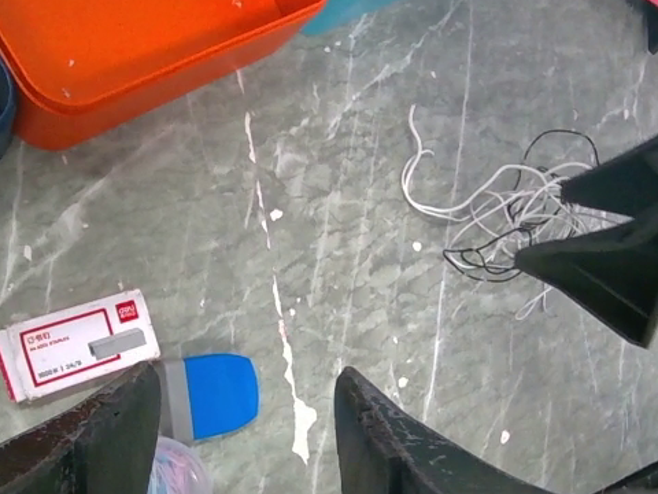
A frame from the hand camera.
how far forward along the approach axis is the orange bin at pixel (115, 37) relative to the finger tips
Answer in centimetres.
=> Approximately 23.2 cm
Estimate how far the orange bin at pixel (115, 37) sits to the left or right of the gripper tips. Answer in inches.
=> Left: 3.2 in
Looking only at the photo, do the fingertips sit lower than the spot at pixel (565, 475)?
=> No
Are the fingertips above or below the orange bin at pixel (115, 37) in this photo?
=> Below
